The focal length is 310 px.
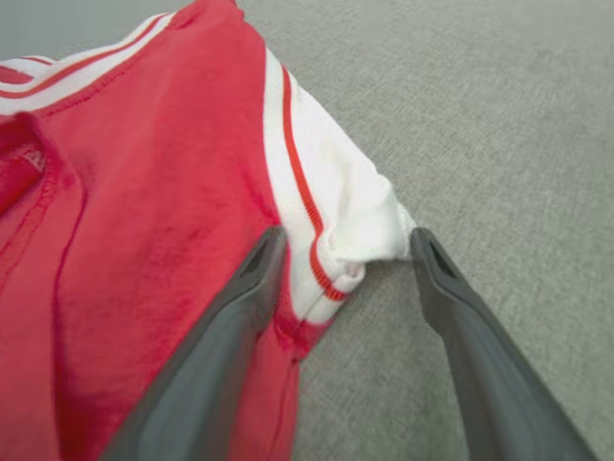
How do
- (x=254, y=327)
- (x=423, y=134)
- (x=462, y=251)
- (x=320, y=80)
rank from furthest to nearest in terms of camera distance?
(x=320, y=80) > (x=423, y=134) > (x=462, y=251) > (x=254, y=327)

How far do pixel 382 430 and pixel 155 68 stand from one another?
0.509 feet

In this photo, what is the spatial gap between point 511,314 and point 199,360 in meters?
0.093

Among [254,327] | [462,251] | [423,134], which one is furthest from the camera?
[423,134]

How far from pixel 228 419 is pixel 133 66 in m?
0.148

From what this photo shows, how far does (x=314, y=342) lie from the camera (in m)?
0.093

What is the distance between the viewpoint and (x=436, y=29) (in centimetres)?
19.6

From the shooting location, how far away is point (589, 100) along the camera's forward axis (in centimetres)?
15.3

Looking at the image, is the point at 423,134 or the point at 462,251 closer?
the point at 462,251

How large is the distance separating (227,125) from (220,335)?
0.079m

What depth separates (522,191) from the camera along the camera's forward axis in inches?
4.75

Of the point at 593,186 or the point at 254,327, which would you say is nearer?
the point at 254,327

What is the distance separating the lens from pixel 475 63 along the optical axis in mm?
171

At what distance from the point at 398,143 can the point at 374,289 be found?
71 mm

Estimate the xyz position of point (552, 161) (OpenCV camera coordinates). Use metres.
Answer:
(0.112, -0.032, 0.129)

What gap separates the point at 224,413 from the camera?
0.066 meters

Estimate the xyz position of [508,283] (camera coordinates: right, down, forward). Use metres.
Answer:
(0.069, 0.018, 0.101)

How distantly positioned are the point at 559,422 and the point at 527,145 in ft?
0.422

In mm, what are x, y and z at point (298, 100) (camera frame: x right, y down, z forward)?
(-3, -55, 130)

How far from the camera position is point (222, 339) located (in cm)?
7.0

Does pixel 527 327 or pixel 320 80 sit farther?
pixel 320 80

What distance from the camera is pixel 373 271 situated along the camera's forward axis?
10.5cm

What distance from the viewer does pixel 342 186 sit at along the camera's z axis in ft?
0.343
